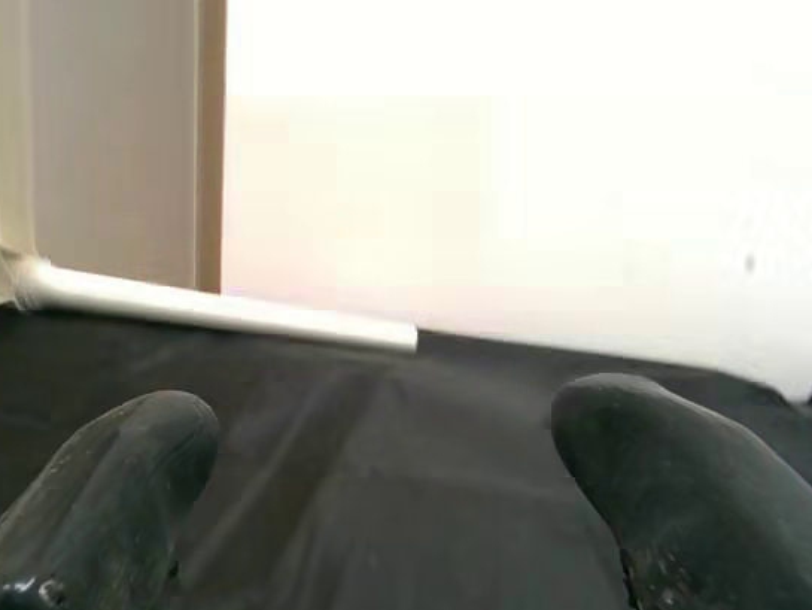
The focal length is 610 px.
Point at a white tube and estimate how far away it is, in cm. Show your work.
Pixel: (43, 284)
Opposite edges: (14, 281), (413, 325)
Size in the image = √((413 − 14)² + (325 − 281)²) = 401 px
True size ≈ 34.6 cm
Depth = focal length × true size ÷ size in the image = 610 × 34.6 ÷ 401 = 52.6 cm
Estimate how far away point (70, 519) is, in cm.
6.2
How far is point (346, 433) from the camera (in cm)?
36.8
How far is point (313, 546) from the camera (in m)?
0.25
